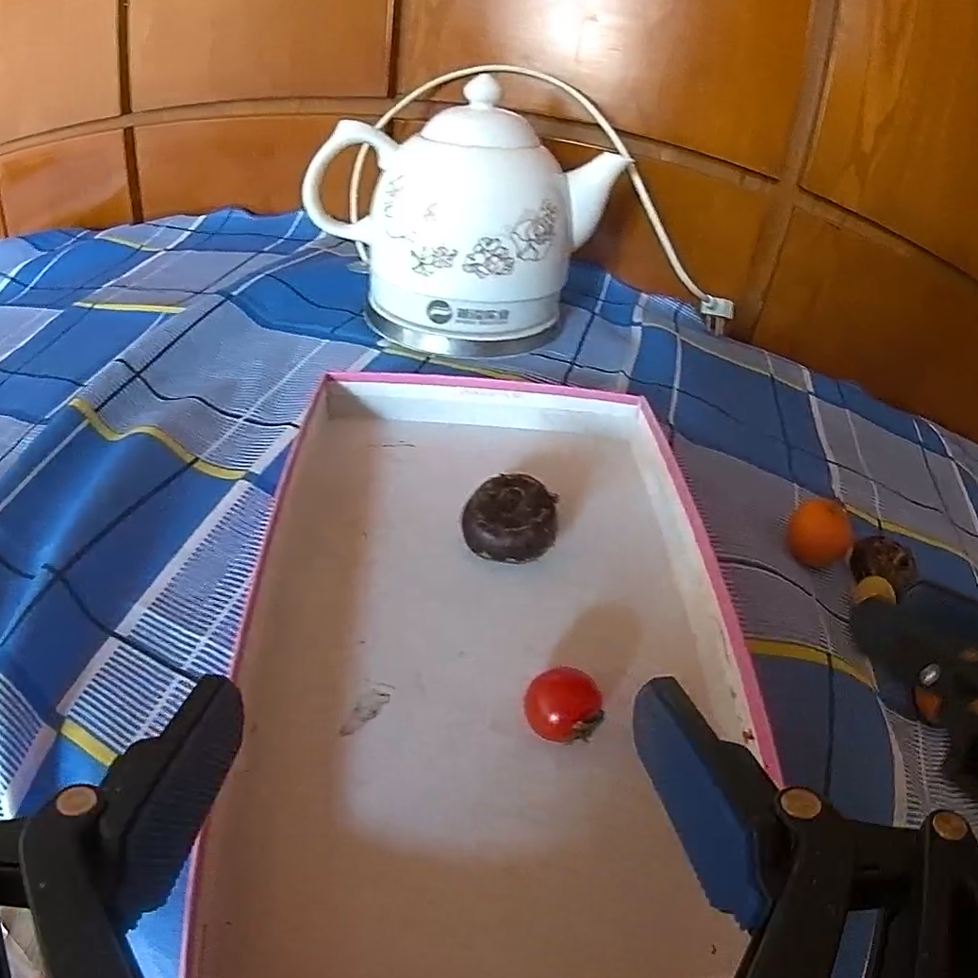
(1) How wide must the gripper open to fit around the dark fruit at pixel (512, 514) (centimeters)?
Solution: About 4.3 cm.
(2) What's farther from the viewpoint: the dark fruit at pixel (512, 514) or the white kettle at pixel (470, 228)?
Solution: The white kettle is the more distant one.
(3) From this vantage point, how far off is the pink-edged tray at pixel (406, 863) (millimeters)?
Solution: The pink-edged tray at pixel (406, 863) sits about 167 mm away.
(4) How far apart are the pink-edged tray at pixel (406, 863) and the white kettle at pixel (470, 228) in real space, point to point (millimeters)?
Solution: I'd say 346 mm.
